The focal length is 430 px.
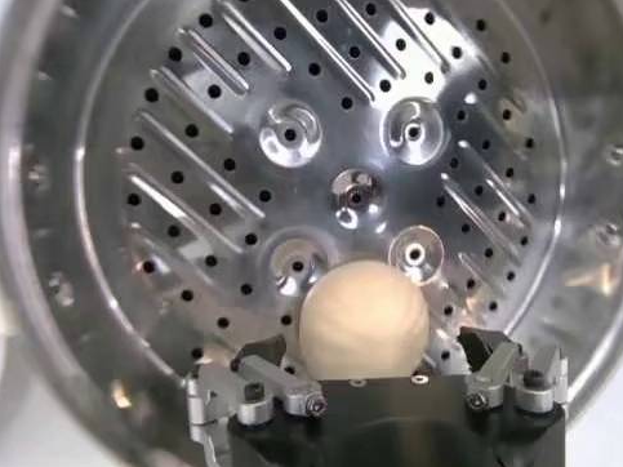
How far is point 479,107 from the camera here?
250 mm

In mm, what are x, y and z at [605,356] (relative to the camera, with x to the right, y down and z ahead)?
(154, 64, 206)

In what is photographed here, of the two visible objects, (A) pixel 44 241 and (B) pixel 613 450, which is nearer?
(A) pixel 44 241

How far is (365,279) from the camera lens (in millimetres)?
226

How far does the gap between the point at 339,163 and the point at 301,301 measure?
8.2cm

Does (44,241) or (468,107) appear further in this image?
(468,107)

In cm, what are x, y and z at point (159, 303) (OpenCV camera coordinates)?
(-8.1, 3.8, 23.6)

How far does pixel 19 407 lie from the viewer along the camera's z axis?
14.74 inches

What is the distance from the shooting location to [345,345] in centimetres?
20.8

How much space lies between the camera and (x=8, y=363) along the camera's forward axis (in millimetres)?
363

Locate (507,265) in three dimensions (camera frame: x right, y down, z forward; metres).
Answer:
(0.130, 0.021, 0.271)

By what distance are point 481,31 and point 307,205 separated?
0.145 m

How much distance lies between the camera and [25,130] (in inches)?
6.35

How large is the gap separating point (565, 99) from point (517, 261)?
104 mm

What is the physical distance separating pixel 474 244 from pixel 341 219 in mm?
90

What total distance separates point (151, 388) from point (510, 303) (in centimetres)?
22.4

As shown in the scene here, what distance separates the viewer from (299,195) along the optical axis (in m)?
0.239

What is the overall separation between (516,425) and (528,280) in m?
0.167

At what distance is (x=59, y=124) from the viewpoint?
18.3cm

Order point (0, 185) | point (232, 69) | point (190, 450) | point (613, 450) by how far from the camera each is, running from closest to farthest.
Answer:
1. point (0, 185)
2. point (190, 450)
3. point (232, 69)
4. point (613, 450)

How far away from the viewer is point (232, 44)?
222 millimetres

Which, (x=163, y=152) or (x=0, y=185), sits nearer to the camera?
(x=0, y=185)

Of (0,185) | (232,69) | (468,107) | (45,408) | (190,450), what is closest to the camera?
(0,185)
